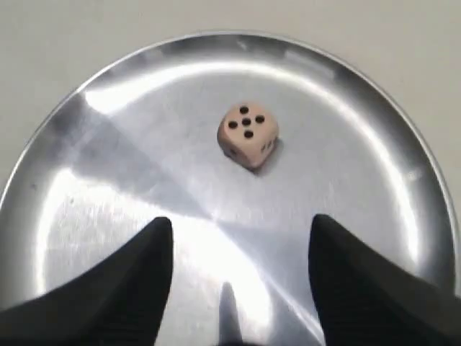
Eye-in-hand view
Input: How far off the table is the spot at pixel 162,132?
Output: Its height is 0.0 cm.
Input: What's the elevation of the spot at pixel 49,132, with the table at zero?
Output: Its height is 1.6 cm.
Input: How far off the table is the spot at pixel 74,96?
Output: Its height is 1.6 cm.
